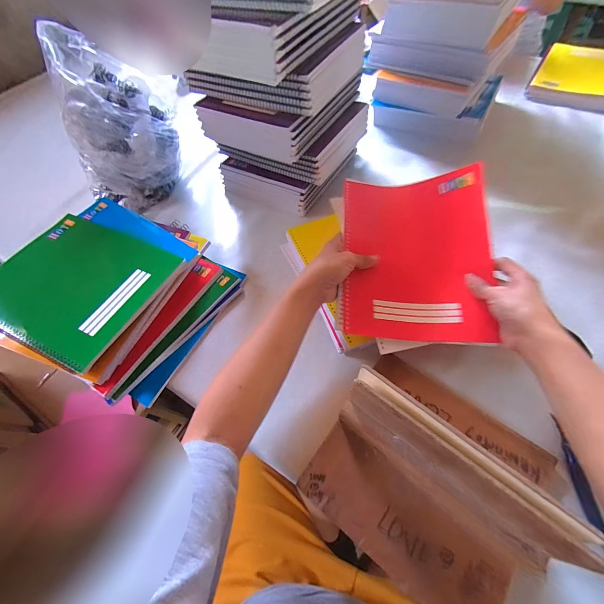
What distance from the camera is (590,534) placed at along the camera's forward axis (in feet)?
0.667

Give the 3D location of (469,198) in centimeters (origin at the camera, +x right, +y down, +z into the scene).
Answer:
(22.9, -14.2, 39.8)

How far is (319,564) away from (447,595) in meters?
0.224

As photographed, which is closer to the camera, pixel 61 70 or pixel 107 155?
pixel 61 70

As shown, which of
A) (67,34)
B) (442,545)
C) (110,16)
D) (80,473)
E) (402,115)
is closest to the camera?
(442,545)

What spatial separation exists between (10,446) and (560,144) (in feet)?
4.607

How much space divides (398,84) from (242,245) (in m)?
0.506

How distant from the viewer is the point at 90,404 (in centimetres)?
83.3

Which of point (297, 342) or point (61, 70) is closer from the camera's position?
point (297, 342)

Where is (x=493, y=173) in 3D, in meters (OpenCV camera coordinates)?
(0.422, -0.282, 0.639)

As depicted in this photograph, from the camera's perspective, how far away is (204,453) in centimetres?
25.9

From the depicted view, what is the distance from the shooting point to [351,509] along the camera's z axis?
30.7cm

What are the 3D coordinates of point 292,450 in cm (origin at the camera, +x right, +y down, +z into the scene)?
(-1.2, 19.2, 37.5)

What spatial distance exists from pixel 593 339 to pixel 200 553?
20.66 inches

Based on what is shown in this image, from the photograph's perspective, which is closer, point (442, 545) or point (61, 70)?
point (442, 545)

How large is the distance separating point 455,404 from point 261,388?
0.237 m

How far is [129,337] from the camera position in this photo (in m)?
0.402

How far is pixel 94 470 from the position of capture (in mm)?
881

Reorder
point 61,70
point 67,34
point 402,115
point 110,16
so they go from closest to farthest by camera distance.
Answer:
point 61,70, point 67,34, point 402,115, point 110,16

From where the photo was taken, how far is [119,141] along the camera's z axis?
491 millimetres

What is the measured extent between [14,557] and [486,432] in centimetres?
115.6

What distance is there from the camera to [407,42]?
0.587m

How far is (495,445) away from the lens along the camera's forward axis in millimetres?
331
